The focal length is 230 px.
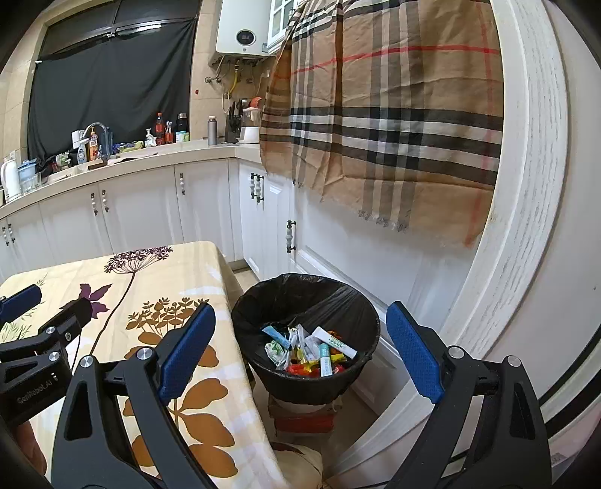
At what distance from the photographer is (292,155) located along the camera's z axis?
1.925 ft

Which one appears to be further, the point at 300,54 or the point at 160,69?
the point at 160,69

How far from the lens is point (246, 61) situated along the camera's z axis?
1.260 m

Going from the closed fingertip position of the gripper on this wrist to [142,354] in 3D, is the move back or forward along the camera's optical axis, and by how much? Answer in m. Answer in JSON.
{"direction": "back", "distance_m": 0.066}

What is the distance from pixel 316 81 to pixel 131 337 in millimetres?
597

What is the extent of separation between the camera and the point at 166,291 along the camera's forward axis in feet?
1.078

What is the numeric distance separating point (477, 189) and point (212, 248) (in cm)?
49.0

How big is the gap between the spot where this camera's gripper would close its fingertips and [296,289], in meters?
0.397

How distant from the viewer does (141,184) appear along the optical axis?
930 mm

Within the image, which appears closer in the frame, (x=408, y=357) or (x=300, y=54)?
(x=408, y=357)

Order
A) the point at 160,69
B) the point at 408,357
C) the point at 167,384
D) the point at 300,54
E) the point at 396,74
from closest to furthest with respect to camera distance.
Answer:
the point at 167,384 → the point at 408,357 → the point at 396,74 → the point at 300,54 → the point at 160,69

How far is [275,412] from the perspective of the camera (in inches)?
18.54

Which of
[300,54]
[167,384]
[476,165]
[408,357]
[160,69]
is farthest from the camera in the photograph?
[160,69]

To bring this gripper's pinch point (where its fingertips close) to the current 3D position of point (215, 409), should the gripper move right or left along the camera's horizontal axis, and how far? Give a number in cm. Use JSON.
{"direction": "left", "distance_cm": 8.6}

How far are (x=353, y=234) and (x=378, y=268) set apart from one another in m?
0.101

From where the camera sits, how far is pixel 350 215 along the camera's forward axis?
1.757 ft

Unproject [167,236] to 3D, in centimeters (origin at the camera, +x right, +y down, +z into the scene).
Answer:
(-73.6, -3.3, 112.0)

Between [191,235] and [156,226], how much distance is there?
21.7 centimetres

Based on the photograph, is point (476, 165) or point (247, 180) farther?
point (247, 180)

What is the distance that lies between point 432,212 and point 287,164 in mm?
449

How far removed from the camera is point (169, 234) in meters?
1.123

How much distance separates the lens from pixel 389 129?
1.076 feet

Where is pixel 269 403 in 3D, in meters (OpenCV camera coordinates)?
(-0.080, 0.399, 0.472)

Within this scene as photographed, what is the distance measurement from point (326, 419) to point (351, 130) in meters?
0.703

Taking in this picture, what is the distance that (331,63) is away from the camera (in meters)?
0.374

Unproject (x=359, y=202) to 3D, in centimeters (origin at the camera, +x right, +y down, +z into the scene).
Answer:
(11.0, -7.6, 43.0)

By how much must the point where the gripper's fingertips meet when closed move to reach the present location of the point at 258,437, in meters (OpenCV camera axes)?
(-0.041, 0.140, 0.023)
